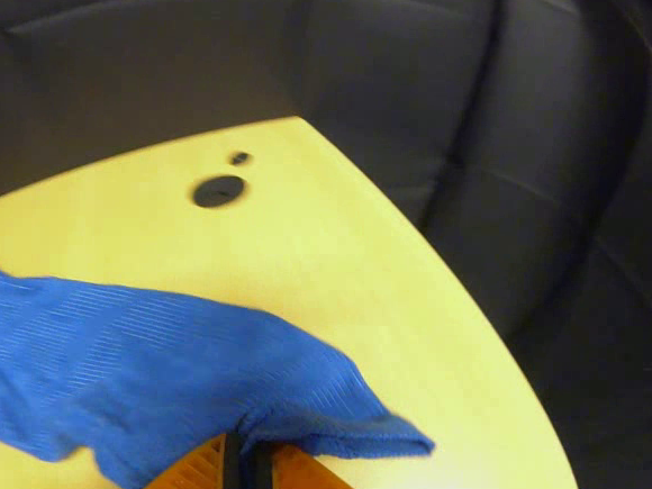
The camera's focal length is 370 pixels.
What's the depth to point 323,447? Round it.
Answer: 5 inches.
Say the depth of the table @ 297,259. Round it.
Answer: 10 inches.
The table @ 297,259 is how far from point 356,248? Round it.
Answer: 2 inches.
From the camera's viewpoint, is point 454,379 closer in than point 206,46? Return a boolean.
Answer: True
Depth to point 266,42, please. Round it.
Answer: 14 inches.
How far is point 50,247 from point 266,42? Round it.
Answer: 14 inches.
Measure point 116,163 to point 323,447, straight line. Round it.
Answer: 16 inches.
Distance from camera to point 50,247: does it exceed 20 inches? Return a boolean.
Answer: False
